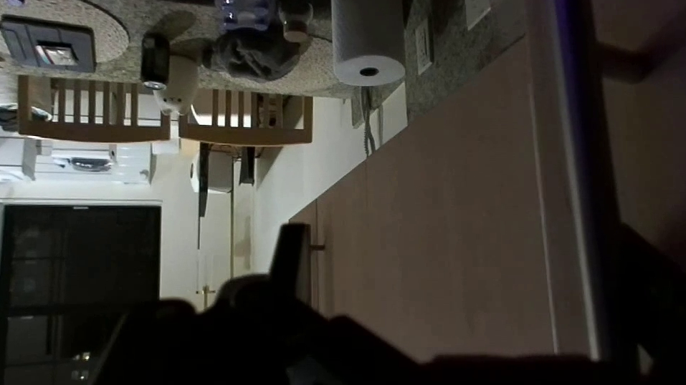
1. Please report the distance between the lens and point (3, 184).
449.4 centimetres
2. Estimate depth: point (355, 66).
111.3 centimetres
3. How far from the camera would you say point (675, 53) is?
22.6 centimetres
4. Would point (193, 86) be farther from the viewpoint than point (384, 303)? Reply YES or NO.
YES
5. I want to know how far point (359, 41) is from point (384, 303).
67.7 centimetres
6. In this picture, how far from the camera is point (359, 41)?
108.1 centimetres
7. Could you estimate how far point (33, 88) is from the camera?
178.3 centimetres
